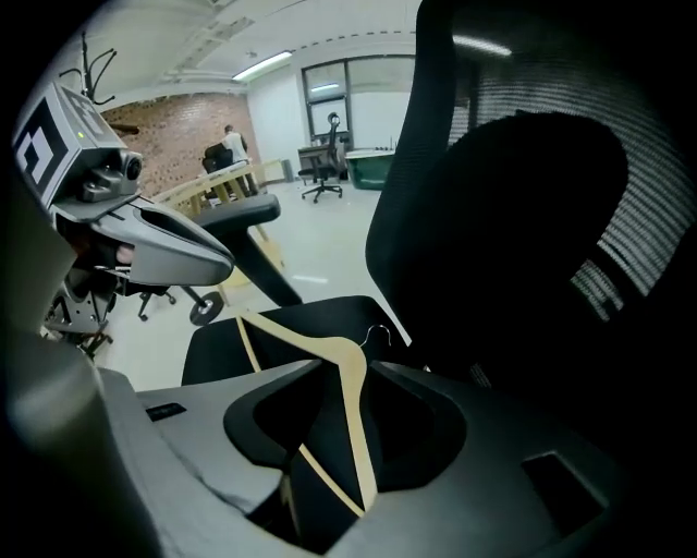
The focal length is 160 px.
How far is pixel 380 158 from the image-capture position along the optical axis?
2738 millimetres

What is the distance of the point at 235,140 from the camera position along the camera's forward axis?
2956mm

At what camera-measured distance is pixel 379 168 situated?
2.893 meters

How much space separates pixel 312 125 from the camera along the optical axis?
4.325 meters

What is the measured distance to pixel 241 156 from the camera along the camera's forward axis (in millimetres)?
3274

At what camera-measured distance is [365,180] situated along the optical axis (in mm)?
3258

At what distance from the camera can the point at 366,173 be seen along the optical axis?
312.8cm

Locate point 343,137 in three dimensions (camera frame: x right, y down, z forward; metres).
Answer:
(0.092, -4.249, 4.366)

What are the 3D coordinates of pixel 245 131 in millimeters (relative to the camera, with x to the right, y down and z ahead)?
(-3171, -4765, 4081)

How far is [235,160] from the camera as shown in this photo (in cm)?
317.1

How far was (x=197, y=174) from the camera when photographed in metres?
3.205
